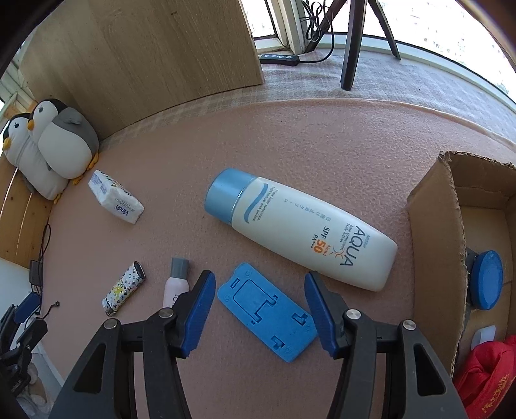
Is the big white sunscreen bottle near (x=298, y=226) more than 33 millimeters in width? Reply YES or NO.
YES.
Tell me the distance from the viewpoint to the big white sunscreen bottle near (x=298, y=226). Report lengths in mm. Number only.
121
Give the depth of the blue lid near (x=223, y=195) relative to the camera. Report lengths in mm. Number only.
141
